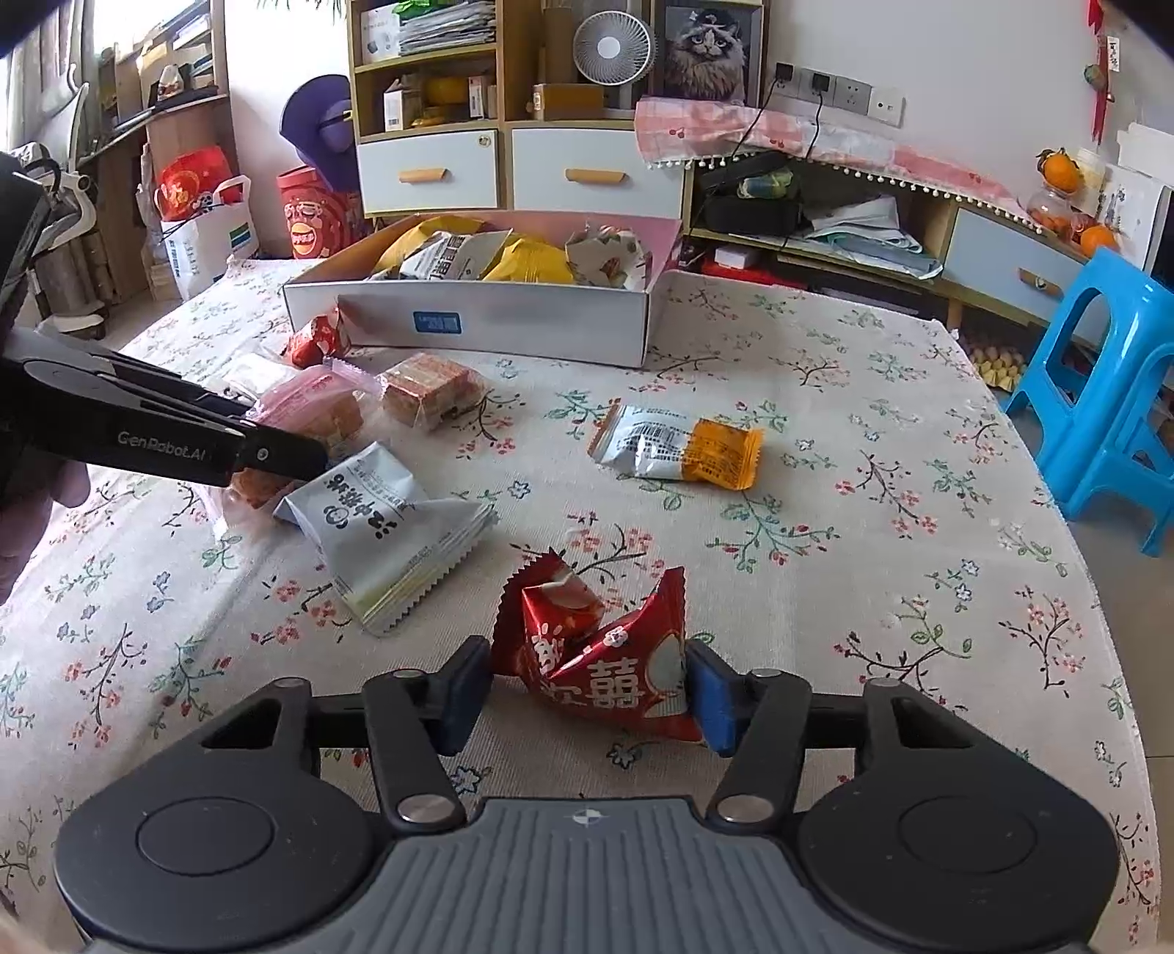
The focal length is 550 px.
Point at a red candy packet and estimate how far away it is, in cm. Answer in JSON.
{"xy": [621, 674], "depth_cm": 11.8}
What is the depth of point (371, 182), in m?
1.03
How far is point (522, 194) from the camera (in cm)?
100.5
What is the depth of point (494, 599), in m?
0.18
